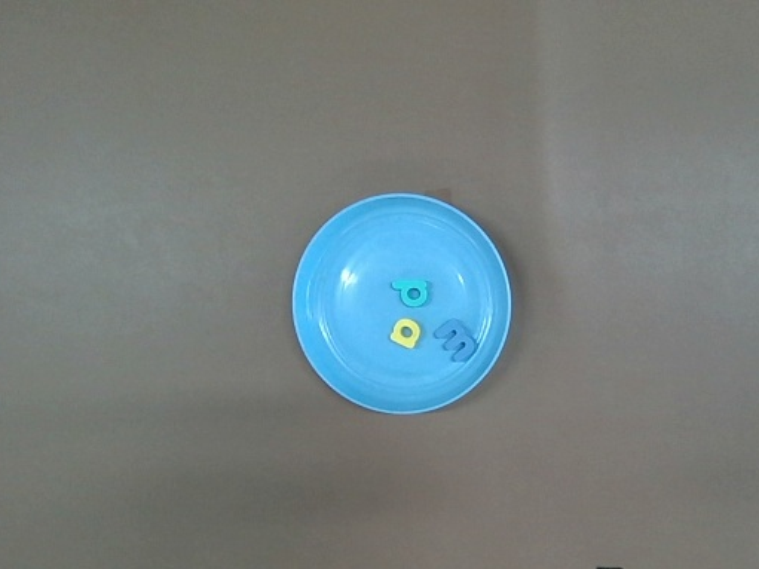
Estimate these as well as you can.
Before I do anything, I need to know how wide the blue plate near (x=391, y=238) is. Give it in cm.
19.6 centimetres.

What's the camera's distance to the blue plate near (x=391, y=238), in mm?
527 millimetres.

